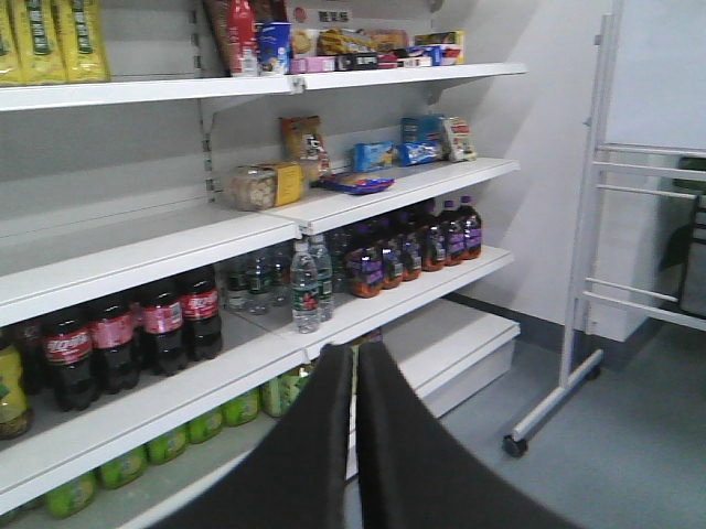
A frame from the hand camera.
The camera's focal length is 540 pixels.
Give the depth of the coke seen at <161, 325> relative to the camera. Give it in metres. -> The depth is 1.10 m.
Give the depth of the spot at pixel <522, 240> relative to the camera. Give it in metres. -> The depth is 1.98 m.
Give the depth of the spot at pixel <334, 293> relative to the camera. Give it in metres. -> The depth is 1.51 m.
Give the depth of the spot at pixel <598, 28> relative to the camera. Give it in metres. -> The depth is 1.61 m.
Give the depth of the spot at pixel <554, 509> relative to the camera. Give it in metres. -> The depth is 1.32 m.
